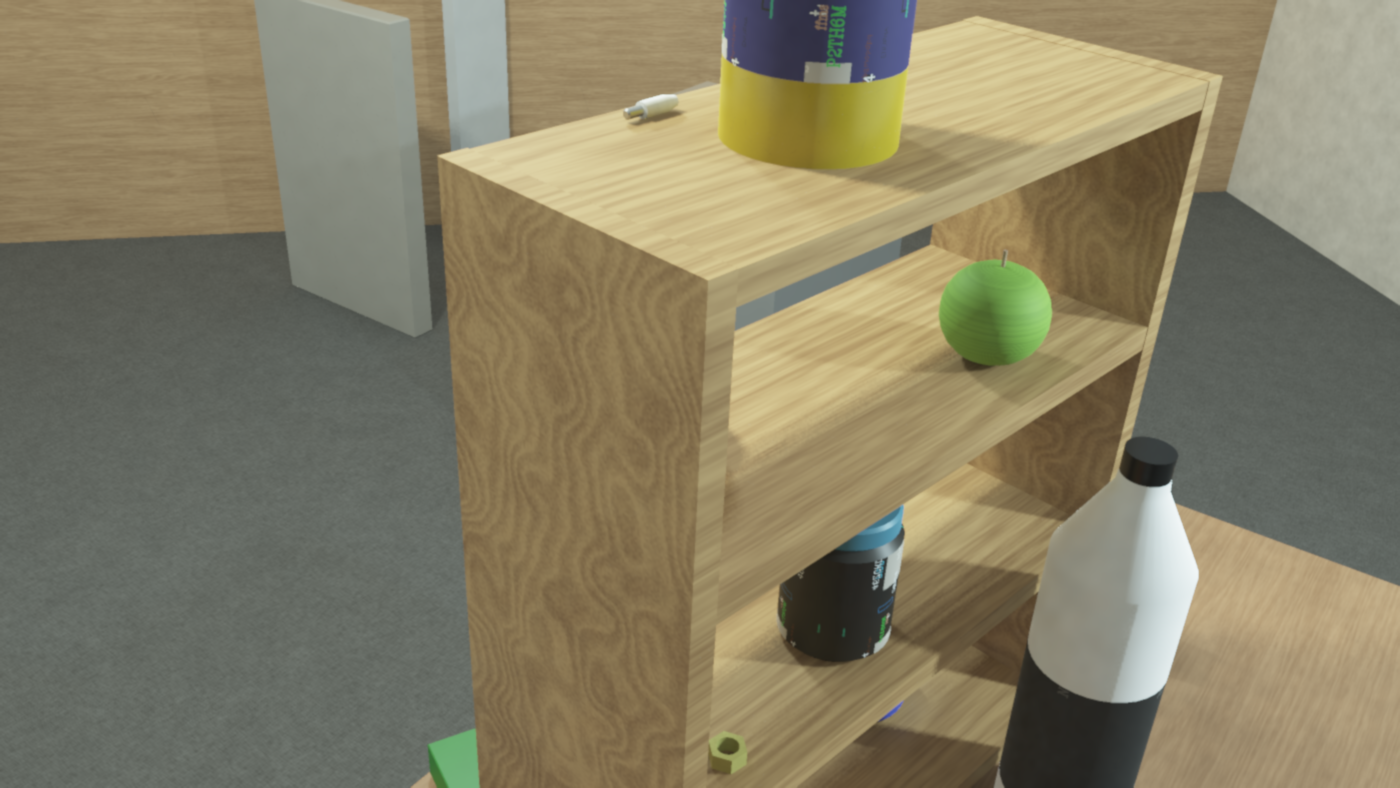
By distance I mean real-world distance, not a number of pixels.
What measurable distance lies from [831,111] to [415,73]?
320.7cm

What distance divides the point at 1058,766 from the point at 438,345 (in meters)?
2.52

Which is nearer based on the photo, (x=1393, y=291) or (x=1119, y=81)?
(x=1119, y=81)

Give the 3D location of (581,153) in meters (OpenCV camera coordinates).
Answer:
(-0.055, -0.111, 0.583)

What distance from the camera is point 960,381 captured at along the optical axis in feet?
2.43

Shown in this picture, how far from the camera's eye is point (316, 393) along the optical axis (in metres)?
2.92

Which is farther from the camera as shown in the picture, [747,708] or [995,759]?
[995,759]

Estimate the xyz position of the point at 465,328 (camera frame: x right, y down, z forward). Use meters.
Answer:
(-0.112, -0.031, 0.605)

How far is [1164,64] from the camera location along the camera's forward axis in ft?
2.48

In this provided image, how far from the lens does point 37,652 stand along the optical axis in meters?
2.15

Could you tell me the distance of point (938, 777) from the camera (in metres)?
0.90

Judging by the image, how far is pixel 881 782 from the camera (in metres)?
0.89

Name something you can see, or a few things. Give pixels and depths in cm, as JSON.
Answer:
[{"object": "plug", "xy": [651, 107], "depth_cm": 62.6}]

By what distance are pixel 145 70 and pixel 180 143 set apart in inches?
8.43

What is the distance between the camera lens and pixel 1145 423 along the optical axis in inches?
116.43

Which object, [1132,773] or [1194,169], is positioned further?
[1132,773]

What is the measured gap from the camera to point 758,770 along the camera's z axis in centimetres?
68.6

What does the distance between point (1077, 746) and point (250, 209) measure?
3.33 m
